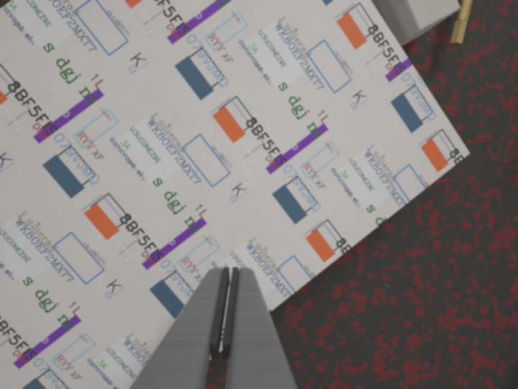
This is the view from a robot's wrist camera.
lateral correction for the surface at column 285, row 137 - right 2 cm
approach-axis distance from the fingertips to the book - 2 cm
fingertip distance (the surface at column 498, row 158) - 14 cm
